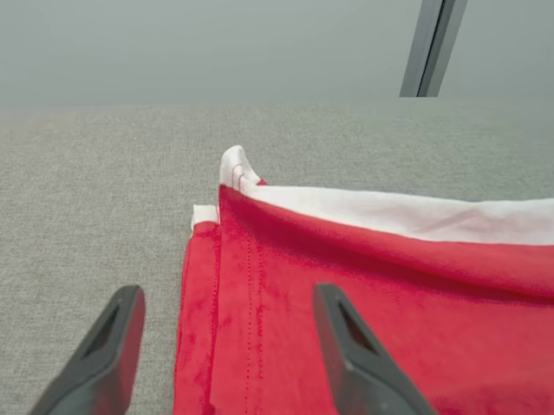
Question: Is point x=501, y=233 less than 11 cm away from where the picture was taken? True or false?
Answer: false

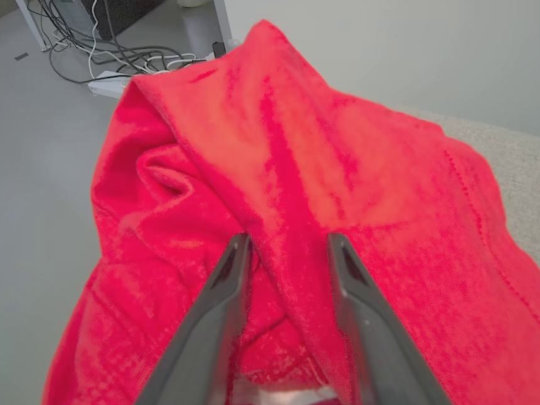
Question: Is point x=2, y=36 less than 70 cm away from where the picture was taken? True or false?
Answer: false

